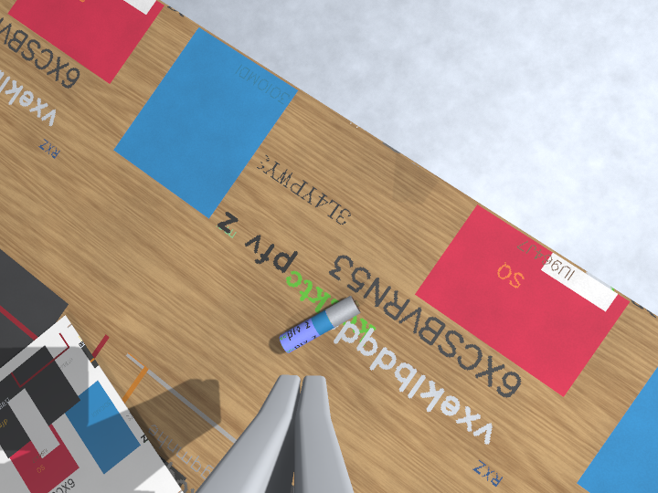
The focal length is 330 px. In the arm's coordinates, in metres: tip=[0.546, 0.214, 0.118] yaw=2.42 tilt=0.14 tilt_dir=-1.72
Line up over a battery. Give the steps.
Battery: at (319, 324)
Going straight down, the gripper lands at: (324, 354)
Gap right in the image ≈ -0.002 m
Gap up in the image ≈ 0.018 m
Image right, in the arm's axes = (cos(yaw), sin(yaw)) = (cos(2.42), sin(2.42)) = (-0.751, 0.661)
Image up, in the arm's axes = (-sin(yaw), cos(yaw)) = (-0.661, -0.751)
Move = gap right × image right + gap up × image up = -0.002 × (-0.751, 0.661) + 0.018 × (-0.661, -0.751) = (-0.010, -0.015) m
Target = tip + move = (0.546, 0.214) + (-0.010, -0.015) = (0.536, 0.199) m
Length of the move = √((-0.010)² + (-0.015)²) = 0.018 m
Lined up to begin with (within 0.02 m)? 0.018 < 0.02, so yes
